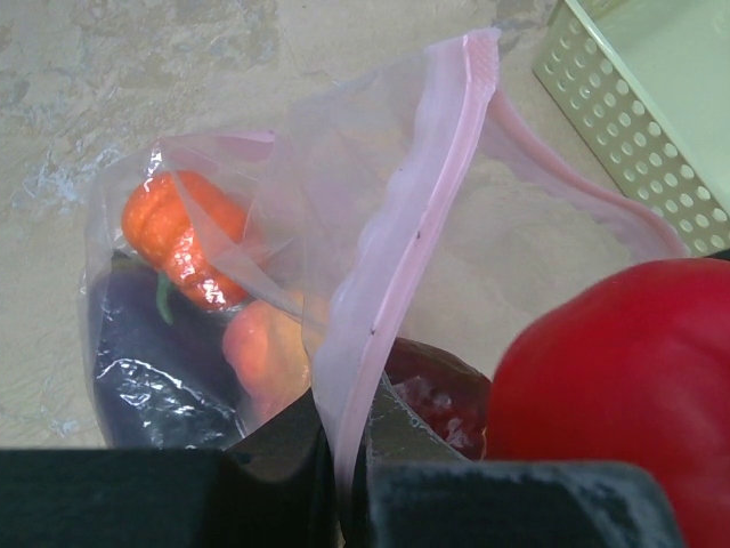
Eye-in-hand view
**Question:** Now determine: the spot at (113, 101) or the spot at (359, 347), which is farther from the camera?
**Answer:** the spot at (113, 101)

**Question:** Now determine: the spot at (723, 497) or the spot at (549, 223), which is farther from the camera?
**Answer:** the spot at (549, 223)

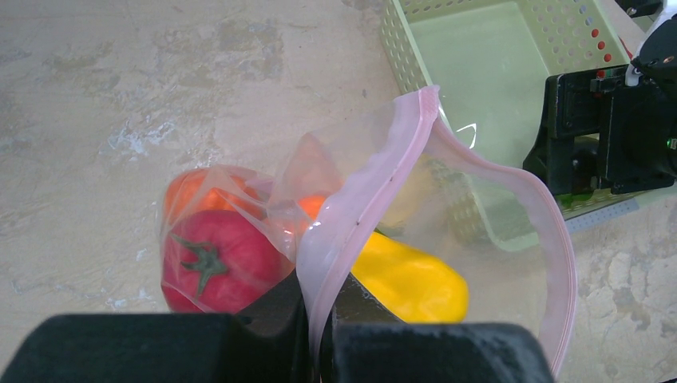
**Question:** Now determine: the spot at (330, 152) or the spot at (436, 270), which is farther from the camera?
**Answer:** the spot at (330, 152)

**Question:** Now determine: the spot at (220, 283) or the spot at (543, 138), which is farther from the camera?
**Answer:** the spot at (543, 138)

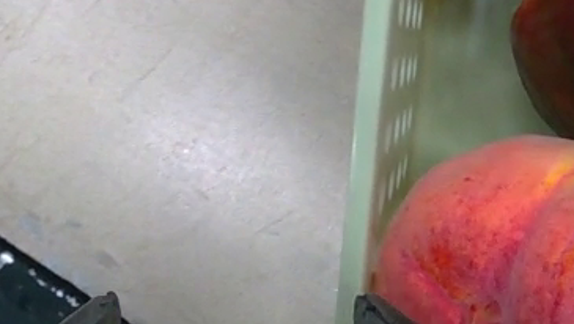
**Question:** Now determine: the spot at (502, 279) or the spot at (217, 41), which is farther from the camera?
**Answer:** the spot at (217, 41)

**Question:** Now determine: the spot at (373, 60) or the spot at (253, 125), which is farther from the camera?
**Answer:** the spot at (253, 125)

